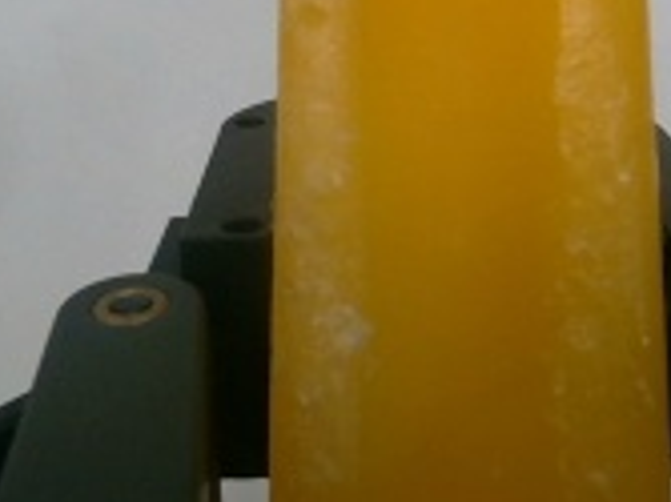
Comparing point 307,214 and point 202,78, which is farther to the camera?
point 202,78

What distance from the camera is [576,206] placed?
0.241 ft

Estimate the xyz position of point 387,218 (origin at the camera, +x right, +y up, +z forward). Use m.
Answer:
(0.005, 0.003, 0.074)

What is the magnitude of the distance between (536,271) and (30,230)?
155 mm

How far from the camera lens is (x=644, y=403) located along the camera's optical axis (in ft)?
0.234

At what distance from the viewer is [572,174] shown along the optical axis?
0.074 m

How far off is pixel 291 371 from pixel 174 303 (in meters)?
0.013

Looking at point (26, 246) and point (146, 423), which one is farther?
point (26, 246)

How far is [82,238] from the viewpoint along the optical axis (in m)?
0.202

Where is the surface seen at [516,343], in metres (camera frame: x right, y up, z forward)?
(0.015, -0.008, 0.072)

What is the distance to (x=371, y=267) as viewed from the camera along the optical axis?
74 mm

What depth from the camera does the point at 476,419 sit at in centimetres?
7.1

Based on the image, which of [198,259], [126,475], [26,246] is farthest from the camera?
[26,246]

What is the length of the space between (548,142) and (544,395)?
2.1 cm

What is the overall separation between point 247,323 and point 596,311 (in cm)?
3.3

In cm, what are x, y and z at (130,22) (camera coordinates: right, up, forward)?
(-4.9, 5.5, 21.0)

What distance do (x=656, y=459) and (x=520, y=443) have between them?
11 mm

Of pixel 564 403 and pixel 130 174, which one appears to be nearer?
pixel 564 403

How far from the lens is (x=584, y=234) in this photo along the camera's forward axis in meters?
0.073

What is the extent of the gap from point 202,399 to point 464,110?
0.032 metres

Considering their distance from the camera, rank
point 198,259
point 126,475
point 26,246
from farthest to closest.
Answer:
point 26,246, point 198,259, point 126,475

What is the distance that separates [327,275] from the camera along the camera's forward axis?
0.075 meters

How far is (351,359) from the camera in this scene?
0.241 ft
